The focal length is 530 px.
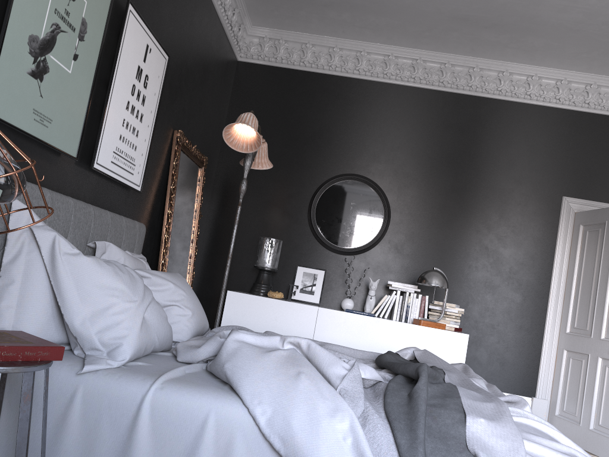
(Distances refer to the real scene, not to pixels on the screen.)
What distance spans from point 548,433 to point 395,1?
426 centimetres

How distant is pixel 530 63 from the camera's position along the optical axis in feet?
19.1

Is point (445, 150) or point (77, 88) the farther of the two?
point (445, 150)

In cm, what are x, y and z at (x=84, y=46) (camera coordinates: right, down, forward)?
(-119, -104, 285)

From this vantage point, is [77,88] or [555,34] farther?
[555,34]

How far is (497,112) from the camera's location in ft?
19.5

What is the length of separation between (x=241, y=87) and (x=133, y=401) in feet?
15.7

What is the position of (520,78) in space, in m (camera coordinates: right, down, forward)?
(2.42, -1.80, 5.92)

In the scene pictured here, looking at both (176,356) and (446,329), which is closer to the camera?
(176,356)

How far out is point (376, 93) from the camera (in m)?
6.06

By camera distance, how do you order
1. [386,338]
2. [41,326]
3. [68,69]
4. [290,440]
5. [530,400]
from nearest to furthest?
[290,440], [41,326], [68,69], [386,338], [530,400]

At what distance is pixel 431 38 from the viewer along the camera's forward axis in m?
5.66

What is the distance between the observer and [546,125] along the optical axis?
590 cm

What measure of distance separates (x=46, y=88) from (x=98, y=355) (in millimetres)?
1337

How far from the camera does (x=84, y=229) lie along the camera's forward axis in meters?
2.94

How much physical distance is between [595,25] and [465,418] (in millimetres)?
4457

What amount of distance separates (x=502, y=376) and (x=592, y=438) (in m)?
0.99

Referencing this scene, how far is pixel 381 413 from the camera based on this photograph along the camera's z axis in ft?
6.69

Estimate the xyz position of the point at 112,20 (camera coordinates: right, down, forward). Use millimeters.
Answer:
(-1162, -1323, 3195)

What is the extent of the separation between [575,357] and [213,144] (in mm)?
4404

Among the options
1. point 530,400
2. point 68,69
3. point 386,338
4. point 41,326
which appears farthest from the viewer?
point 530,400

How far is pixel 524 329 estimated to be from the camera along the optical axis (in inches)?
224

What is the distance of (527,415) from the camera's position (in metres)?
2.25
